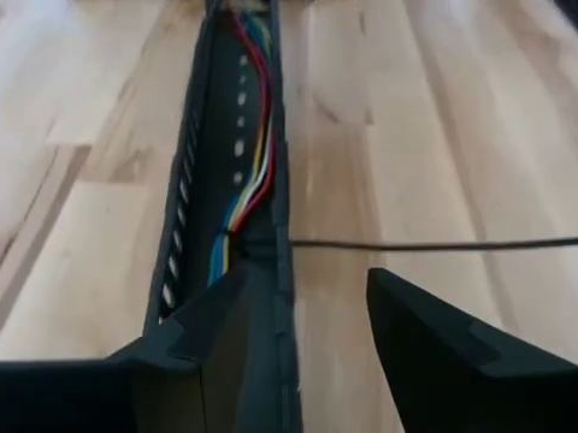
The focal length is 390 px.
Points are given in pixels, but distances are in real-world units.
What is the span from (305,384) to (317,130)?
0.516 feet

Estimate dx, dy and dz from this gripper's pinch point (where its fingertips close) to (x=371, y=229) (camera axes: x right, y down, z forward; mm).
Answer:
(37, -14, 99)

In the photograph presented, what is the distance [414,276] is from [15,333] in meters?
0.18

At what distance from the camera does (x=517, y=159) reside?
24.2cm

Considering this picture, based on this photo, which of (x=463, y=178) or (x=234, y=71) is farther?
(x=234, y=71)

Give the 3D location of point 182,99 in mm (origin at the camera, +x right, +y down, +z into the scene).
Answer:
(-75, -82, 271)

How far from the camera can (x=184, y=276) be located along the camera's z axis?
184mm

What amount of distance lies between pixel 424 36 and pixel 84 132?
27.9 cm

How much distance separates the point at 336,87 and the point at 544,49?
0.607ft

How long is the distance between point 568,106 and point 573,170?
68mm

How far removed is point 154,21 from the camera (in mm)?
342

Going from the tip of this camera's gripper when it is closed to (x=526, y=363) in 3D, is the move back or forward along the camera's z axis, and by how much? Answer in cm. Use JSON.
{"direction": "back", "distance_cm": 5.1}

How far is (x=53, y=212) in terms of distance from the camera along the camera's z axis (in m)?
0.21

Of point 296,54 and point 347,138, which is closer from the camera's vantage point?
point 347,138

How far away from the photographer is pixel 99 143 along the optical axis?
0.24 metres

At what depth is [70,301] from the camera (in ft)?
0.57

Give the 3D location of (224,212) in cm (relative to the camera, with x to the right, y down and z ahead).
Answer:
(-3.5, -0.2, 20.7)

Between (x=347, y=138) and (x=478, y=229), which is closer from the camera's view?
(x=478, y=229)

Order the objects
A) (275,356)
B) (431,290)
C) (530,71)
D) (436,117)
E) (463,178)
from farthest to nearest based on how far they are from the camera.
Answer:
(530,71), (436,117), (463,178), (431,290), (275,356)

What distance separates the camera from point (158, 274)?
179mm

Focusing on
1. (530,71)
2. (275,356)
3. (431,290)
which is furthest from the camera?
(530,71)

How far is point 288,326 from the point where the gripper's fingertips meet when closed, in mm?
65

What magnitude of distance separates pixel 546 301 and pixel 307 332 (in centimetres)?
11.4

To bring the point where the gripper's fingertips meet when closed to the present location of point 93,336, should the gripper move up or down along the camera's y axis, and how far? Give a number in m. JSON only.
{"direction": "down", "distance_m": 0.031}

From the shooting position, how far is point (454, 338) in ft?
0.22

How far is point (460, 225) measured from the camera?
210 millimetres

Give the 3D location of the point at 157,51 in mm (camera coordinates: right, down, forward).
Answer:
(-107, -133, 311)
